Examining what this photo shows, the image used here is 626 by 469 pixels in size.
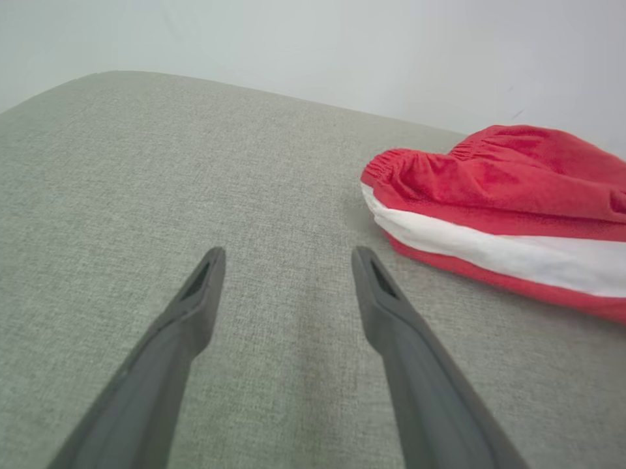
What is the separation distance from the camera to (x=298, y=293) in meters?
0.154

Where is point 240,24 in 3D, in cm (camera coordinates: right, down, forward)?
(-10.7, -31.1, 44.9)

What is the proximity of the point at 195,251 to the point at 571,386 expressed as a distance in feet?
0.613

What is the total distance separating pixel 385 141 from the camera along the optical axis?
0.286 meters

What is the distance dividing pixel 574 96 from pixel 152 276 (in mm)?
642

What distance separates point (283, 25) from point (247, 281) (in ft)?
1.457

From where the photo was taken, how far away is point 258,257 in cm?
16.3

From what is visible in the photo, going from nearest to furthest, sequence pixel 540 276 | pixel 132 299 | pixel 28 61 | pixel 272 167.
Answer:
pixel 132 299 < pixel 540 276 < pixel 272 167 < pixel 28 61

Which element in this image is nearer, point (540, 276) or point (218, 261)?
point (218, 261)

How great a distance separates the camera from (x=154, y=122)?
0.242 metres

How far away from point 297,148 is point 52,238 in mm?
171

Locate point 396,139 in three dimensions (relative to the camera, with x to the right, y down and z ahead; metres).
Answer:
(0.074, -0.086, 0.295)

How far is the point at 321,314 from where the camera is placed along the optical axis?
0.489ft

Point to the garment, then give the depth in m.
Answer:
(519,202), 0.169 m

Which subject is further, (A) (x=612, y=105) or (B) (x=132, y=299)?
(A) (x=612, y=105)

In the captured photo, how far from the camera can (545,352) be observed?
16.0 cm

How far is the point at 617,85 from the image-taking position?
49.1 cm

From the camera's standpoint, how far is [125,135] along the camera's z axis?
22.3 centimetres
